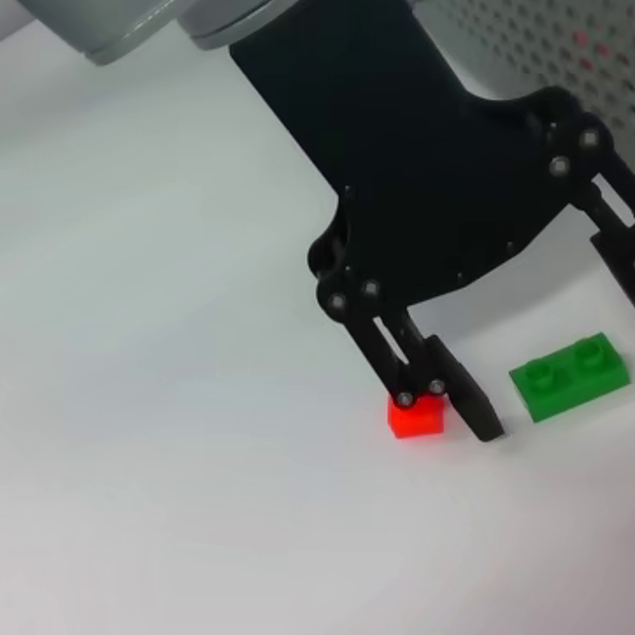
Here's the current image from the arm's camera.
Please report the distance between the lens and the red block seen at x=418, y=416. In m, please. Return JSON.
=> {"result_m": 0.34}
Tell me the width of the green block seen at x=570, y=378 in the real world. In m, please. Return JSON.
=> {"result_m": 0.02}
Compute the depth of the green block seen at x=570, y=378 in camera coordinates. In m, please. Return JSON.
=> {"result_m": 0.33}
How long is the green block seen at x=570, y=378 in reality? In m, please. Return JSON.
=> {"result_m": 0.03}
